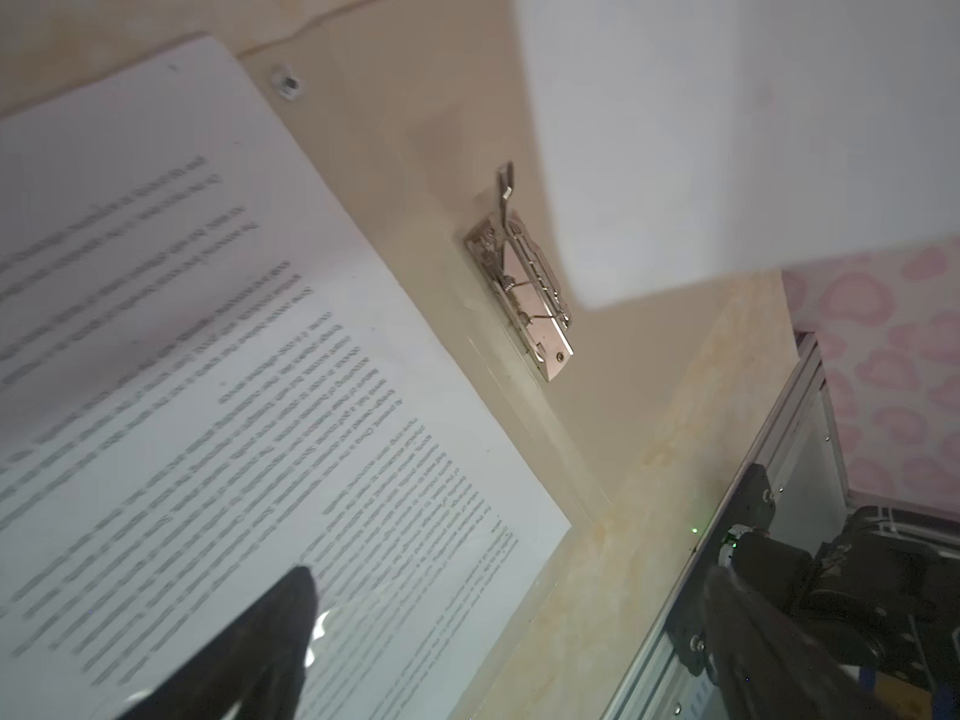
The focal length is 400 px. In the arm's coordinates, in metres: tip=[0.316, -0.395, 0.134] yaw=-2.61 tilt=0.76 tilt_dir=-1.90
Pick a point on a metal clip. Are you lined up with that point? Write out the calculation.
Metal clip: at (506, 253)
Where the gripper would land if lowered vertically: (355, 475)
Error right in the image ~ 0.087 m
Error up in the image ~ 0.111 m
Image right, in the arm's axes = (cos(yaw), sin(yaw)) = (cos(-2.61), sin(-2.61)) = (-0.862, -0.507)
Image up, in the arm's axes = (-sin(yaw), cos(yaw)) = (0.507, -0.862)
Move = error right * image right + error up * image up = 0.087 * (-0.862, -0.507) + 0.111 * (0.507, -0.862) = (-0.019, -0.140) m
New position = tip + move = (0.316, -0.395) + (-0.019, -0.140) = (0.297, -0.535) m
Length of the move = sqrt((-0.019)**2 + (-0.140)**2) = 0.141 m
Lined up (within 0.02 m)? 0.141 >= 0.02, so no
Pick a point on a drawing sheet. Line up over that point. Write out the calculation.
Drawing sheet: at (215, 413)
Where the gripper would land if lowered vertically: (355, 475)
Error right in the image ~ -0.054 m
Error up in the image ~ 0.032 m
Image right, in the arm's axes = (cos(yaw), sin(yaw)) = (cos(-2.61), sin(-2.61)) = (-0.862, -0.507)
Image up, in the arm's axes = (-sin(yaw), cos(yaw)) = (0.507, -0.862)
Move = error right * image right + error up * image up = -0.054 * (-0.862, -0.507) + 0.032 * (0.507, -0.862) = (0.063, 0.000) m
New position = tip + move = (0.316, -0.395) + (0.063, 0.000) = (0.379, -0.395) m
Length of the move = sqrt(0.063**2 + 0.000**2) = 0.063 m
Lined up to begin with (within 0.02 m)? 0.063 >= 0.02, so no
